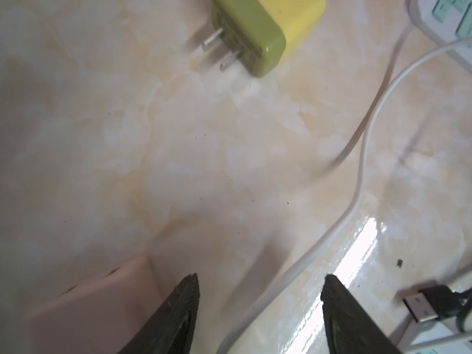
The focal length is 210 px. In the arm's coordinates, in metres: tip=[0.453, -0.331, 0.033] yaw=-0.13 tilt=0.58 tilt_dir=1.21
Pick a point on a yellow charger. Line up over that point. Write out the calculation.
Yellow charger: at (264, 19)
Going straight down, the gripper lands at: (252, 271)
Offset right in the picture ~ 0.003 m
Offset up in the picture ~ 0.116 m
Picture right, in the arm's axes = (cos(yaw), sin(yaw)) = (cos(-0.13), sin(-0.13)) = (0.992, -0.130)
Picture up, in the arm's axes = (-sin(yaw), cos(yaw)) = (0.130, 0.992)
Move = offset right * picture right + offset up * picture up = 0.003 * (0.992, -0.130) + 0.116 * (0.130, 0.992) = (0.018, 0.115) m
Target = tip + move = (0.453, -0.331) + (0.018, 0.115) = (0.471, -0.216) m
Distance to move = sqrt(0.018**2 + 0.115**2) = 0.116 m
Lined up to begin with (within 0.02 m)? 0.116 >= 0.02, so no
